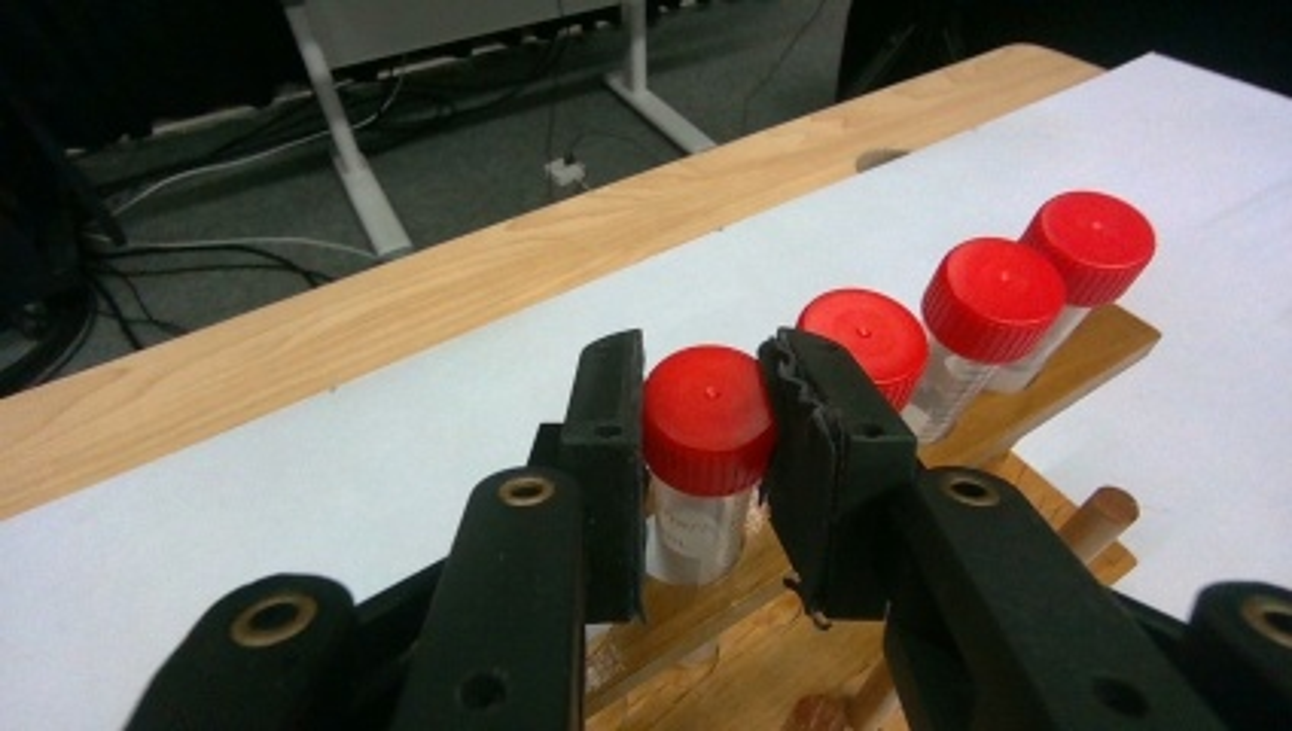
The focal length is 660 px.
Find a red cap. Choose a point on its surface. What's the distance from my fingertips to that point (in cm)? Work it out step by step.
Where the fingertips would meet: at (702, 410), depth ~ 11.4 cm
Red cap: at (705, 412), depth ~ 8.5 cm
Ahead = object depth - fingertip depth = 8.5 - 11.4 = -2.9 cm
Right of the fingertips ~ -0.2 cm
Down from the fingertips ~ -0.2 cm
Total distance = sqrt(ahead**2 + right**2 + down**2) = sqrt((-2.9)**2 + (-0.2)**2 + (-0.2)**2) = 2.9 cm
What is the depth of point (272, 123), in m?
1.734
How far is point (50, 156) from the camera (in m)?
1.069
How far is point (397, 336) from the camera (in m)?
0.320
